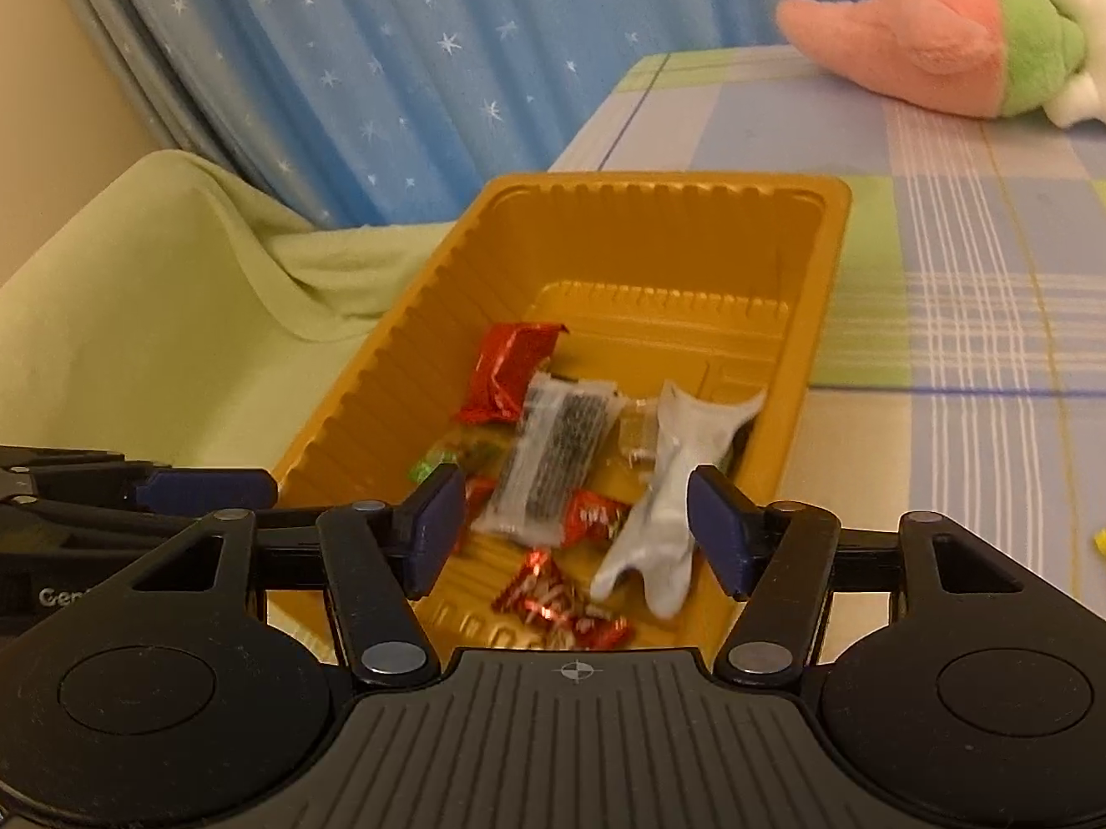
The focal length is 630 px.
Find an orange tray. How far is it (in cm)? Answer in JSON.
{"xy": [695, 280], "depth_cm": 34.1}
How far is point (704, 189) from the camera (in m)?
0.307
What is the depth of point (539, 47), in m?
0.753
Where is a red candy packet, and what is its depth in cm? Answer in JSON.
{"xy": [515, 351], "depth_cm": 31.7}
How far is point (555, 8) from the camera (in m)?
0.698
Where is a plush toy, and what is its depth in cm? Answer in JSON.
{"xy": [969, 32], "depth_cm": 30.7}
